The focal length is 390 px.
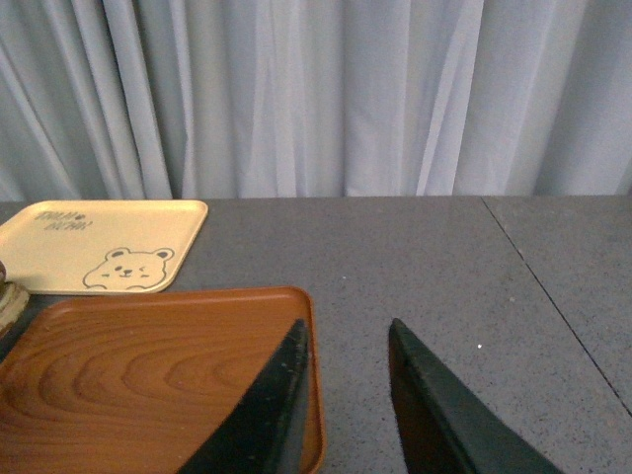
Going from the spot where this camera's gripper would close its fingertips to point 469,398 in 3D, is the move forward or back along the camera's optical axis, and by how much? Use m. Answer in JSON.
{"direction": "back", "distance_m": 0.030}

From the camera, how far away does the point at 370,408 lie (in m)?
0.348

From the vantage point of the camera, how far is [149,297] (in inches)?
18.41

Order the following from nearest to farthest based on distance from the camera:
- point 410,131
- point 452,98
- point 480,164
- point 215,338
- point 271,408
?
point 271,408 < point 215,338 < point 452,98 < point 410,131 < point 480,164

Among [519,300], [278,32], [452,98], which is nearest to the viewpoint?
[519,300]

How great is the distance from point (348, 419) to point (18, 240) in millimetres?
563

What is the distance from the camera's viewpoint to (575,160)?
2.109 feet

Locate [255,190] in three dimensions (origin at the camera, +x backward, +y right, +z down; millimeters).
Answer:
(-675, -104, -88)

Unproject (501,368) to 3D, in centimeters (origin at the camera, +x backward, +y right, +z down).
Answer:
(-38.1, 18.0, 12.4)

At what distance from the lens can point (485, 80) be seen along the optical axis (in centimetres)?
56.3

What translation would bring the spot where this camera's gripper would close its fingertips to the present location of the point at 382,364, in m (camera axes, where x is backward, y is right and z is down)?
(-0.287, 0.058, 0.099)

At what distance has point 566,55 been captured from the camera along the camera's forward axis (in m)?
0.576

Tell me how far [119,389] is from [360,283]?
286 millimetres

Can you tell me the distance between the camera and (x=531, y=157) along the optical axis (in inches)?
26.12

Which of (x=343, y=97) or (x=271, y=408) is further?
(x=343, y=97)

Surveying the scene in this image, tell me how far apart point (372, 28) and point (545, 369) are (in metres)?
0.456

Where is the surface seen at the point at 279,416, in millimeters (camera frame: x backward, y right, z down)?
(-67, -6, 30)

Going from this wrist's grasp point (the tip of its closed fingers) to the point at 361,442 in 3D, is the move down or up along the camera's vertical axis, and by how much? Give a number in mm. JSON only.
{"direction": "down", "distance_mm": 143}

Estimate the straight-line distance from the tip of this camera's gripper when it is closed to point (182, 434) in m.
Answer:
0.296

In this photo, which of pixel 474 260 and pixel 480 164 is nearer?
pixel 474 260

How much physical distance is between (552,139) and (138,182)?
0.711 metres

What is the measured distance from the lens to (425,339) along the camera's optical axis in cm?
41.5

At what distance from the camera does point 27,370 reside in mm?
388

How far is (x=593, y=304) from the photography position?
1.497 ft

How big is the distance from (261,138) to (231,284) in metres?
0.247

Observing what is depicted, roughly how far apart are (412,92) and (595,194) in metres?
0.386
